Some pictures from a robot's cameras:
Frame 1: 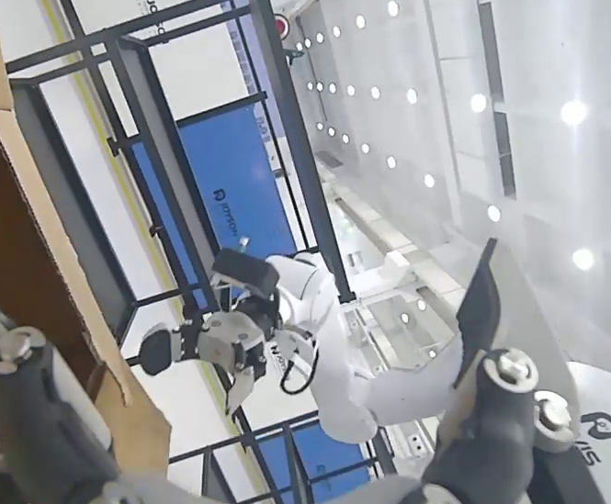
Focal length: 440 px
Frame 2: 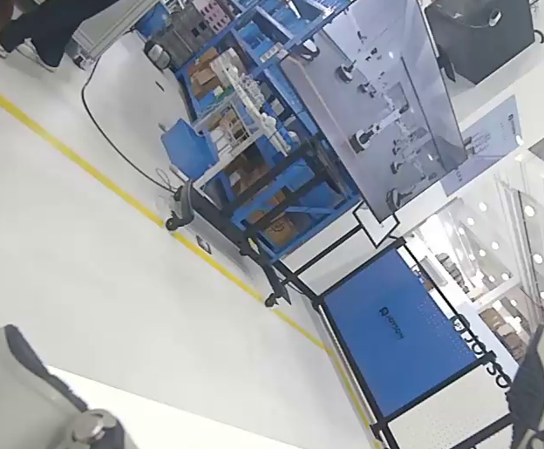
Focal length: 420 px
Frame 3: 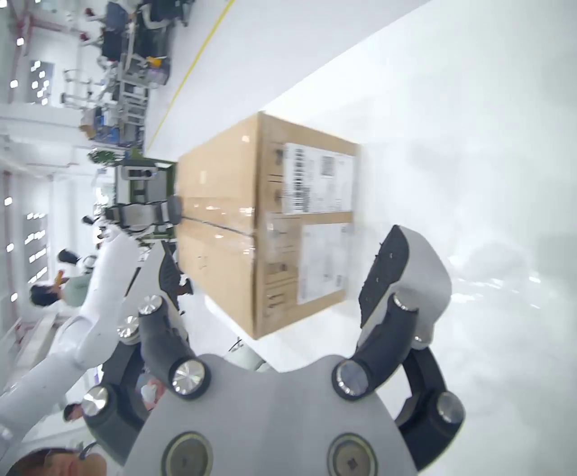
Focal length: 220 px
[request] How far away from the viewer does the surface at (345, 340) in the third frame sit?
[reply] 0.33 meters.
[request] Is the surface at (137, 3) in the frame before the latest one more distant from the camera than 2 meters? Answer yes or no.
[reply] Yes.
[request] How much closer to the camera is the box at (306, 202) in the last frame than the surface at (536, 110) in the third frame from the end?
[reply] 4.09 meters.
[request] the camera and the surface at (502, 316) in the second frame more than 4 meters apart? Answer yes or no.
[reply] Yes.
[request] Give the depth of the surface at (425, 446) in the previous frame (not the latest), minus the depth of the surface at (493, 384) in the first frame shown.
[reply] 2.68 meters.
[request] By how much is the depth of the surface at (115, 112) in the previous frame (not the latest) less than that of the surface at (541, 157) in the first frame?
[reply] 0.98 meters.
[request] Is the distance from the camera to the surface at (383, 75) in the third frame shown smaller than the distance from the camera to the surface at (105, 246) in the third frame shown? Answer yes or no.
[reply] Yes.
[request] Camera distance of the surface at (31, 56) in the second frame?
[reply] 3.00 meters.
